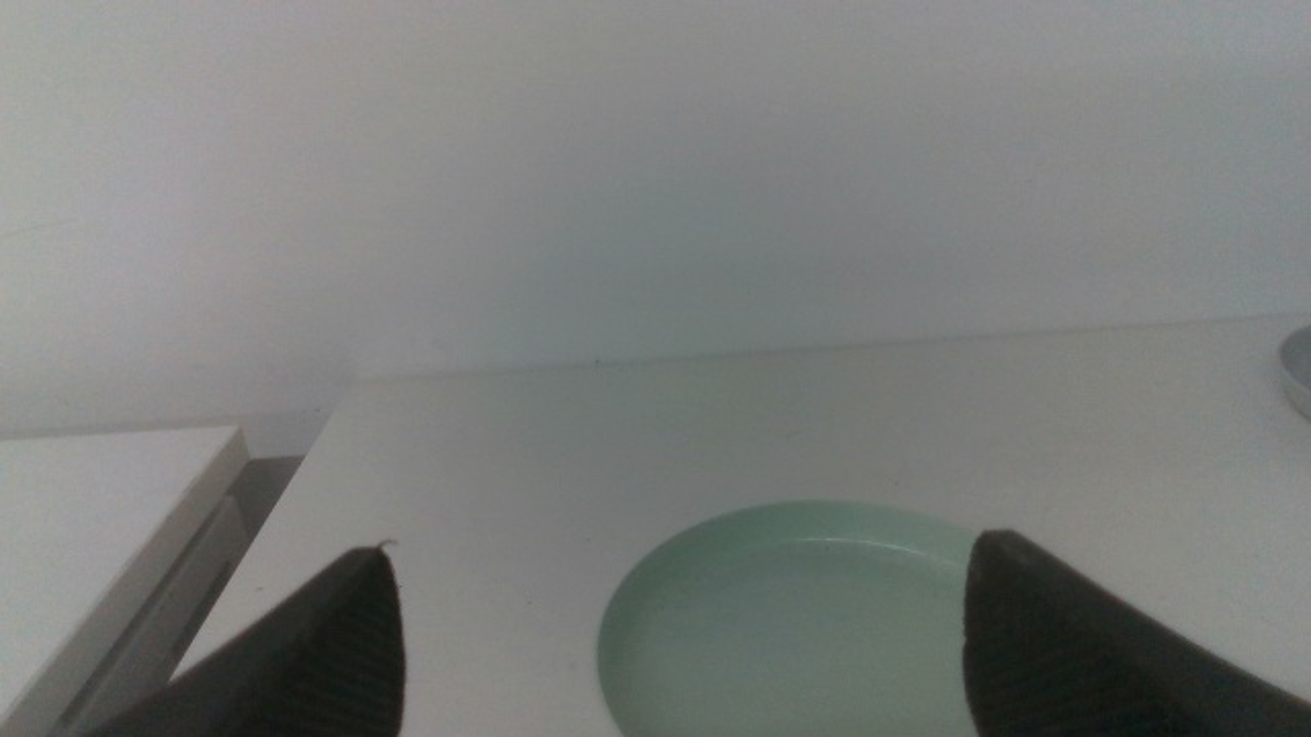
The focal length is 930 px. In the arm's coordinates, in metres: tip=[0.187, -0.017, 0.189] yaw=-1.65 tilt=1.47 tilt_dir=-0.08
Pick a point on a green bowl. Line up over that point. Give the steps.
Green bowl: pixel (785, 621)
Spot straight below the gripper: below the image
Error right in the image ≈ 0.046 m
Error up in the image ≈ 0.215 m
Image right, in the arm's axes = (cos(yaw), sin(yaw)) = (cos(-1.65), sin(-1.65)) = (-0.079, -0.997)
Image up, in the arm's axes = (-sin(yaw), cos(yaw)) = (0.997, -0.079)
Move = error right × image right + error up × image up = 0.046 × (-0.079, -0.997) + 0.215 × (0.997, -0.079) = (0.211, -0.063) m
New position = tip + move = (0.187, -0.017) + (0.211, -0.063) = (0.398, -0.080) m
Distance to move = √(0.211² + (-0.063)²) = 0.220 m
Already lined up (within 0.02 m)? 0.220 ≥ 0.02, so no
